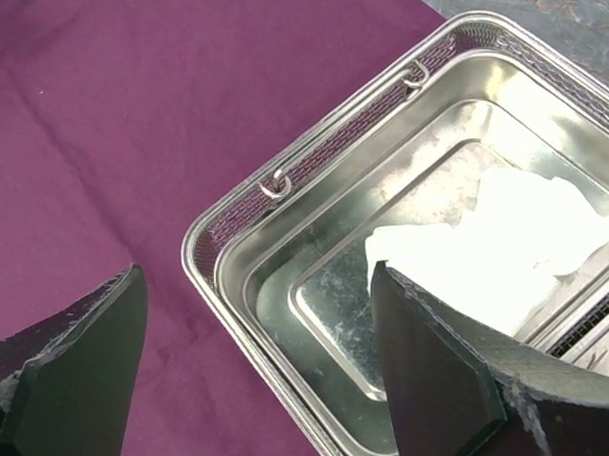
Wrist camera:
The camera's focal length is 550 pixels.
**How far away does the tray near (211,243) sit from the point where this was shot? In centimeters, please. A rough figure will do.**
31cm.

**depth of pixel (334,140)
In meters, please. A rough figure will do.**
0.33m.

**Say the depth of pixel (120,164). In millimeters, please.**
411mm.

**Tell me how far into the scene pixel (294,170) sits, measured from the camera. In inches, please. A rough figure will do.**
13in.

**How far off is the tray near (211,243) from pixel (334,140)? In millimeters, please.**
96mm.

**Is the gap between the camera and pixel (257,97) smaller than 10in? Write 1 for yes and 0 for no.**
0

